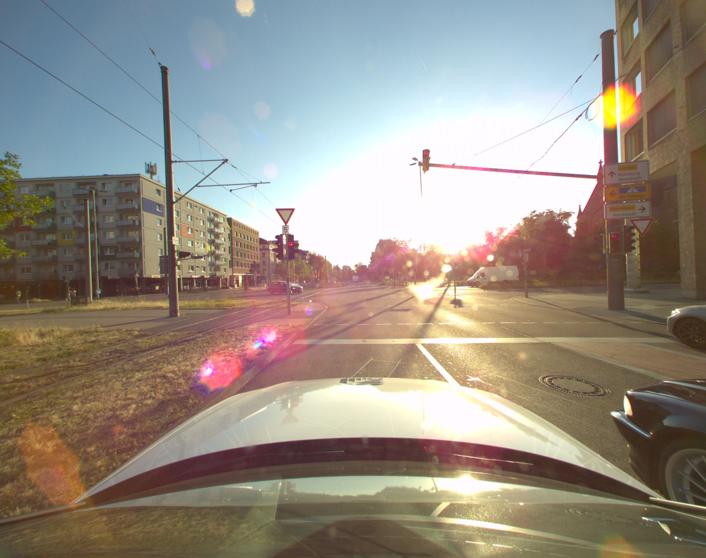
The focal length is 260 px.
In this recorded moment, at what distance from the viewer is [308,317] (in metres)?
10.5

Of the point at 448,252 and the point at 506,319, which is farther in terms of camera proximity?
the point at 448,252

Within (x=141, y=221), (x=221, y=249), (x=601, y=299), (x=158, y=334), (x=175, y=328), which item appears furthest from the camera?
(x=221, y=249)

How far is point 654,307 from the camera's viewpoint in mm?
10803

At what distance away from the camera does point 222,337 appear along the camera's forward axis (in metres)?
7.13

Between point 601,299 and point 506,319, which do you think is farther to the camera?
point 601,299

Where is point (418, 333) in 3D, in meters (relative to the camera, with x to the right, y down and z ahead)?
(1.65, 1.51, 7.24)

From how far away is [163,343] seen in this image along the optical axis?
7.04m

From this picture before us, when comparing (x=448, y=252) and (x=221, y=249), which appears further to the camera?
(x=221, y=249)

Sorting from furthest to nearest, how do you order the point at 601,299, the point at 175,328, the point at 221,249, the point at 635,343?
the point at 221,249 > the point at 601,299 > the point at 175,328 > the point at 635,343

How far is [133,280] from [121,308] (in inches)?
1436

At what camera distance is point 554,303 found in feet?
47.9

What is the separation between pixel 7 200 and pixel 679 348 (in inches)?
643

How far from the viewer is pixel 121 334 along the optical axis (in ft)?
27.1

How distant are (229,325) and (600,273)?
2714 inches

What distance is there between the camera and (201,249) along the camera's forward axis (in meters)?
63.0

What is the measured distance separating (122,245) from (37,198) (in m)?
50.0

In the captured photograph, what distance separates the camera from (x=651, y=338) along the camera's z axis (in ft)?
20.9

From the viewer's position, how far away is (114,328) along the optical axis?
930cm

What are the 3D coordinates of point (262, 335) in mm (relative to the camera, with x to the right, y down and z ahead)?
(-2529, 1520, 6973)

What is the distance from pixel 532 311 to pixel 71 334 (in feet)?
56.3

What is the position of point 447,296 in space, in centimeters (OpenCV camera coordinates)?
(710, 146, 2095)

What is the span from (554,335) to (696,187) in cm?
1312
